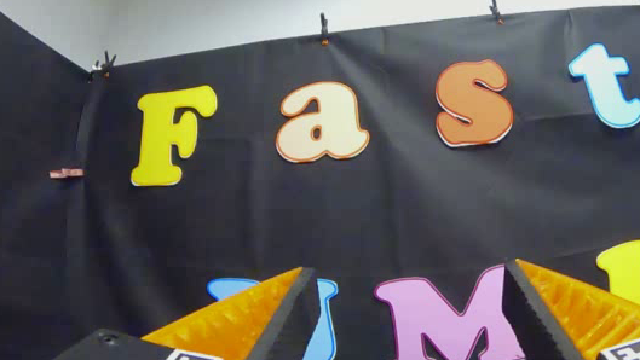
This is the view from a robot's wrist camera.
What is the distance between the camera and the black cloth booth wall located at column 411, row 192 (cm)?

86.3 centimeters

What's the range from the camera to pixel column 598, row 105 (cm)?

77.8 centimeters

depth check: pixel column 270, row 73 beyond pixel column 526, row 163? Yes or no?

yes

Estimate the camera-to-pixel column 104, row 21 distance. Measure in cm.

173.6 centimeters

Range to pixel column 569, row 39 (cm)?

83.0 centimeters

